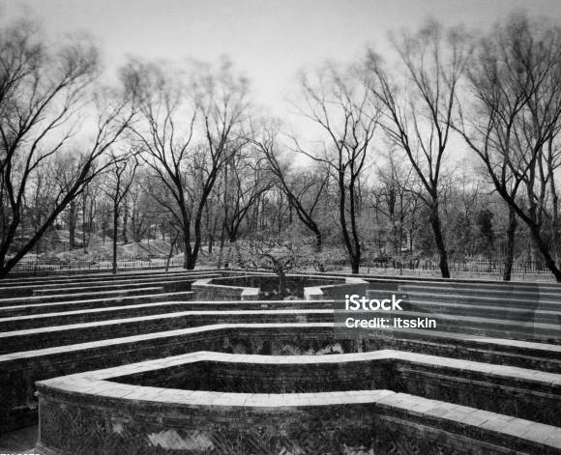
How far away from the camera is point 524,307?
11229mm

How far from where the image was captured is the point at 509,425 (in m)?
3.67

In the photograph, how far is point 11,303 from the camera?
35.9ft

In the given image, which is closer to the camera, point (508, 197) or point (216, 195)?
point (508, 197)

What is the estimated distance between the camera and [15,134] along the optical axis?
2033cm

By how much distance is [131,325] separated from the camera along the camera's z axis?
8.29 metres

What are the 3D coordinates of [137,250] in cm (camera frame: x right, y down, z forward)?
(-1791, 292, 5028)

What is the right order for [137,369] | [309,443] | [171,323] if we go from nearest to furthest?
1. [309,443]
2. [137,369]
3. [171,323]

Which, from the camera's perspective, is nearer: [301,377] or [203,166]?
[301,377]

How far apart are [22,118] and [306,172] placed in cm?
2639

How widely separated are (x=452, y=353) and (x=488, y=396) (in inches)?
55.7

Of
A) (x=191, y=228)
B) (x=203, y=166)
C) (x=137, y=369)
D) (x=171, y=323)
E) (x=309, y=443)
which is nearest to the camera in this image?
(x=309, y=443)

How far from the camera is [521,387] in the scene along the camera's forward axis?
521 centimetres

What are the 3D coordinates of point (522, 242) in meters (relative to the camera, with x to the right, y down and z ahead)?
(20.57, 1.32, 34.02)

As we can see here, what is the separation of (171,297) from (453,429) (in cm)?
1093

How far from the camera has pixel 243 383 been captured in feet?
19.9

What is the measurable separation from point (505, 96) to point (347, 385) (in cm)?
1973

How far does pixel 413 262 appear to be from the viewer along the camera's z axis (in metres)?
33.9

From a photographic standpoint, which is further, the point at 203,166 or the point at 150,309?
the point at 203,166

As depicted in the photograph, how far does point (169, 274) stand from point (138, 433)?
52.0 feet

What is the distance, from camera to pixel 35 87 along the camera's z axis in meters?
19.8

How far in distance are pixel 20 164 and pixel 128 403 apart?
30.1 m

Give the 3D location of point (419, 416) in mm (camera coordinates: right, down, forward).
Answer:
(1385, 1892, 3982)
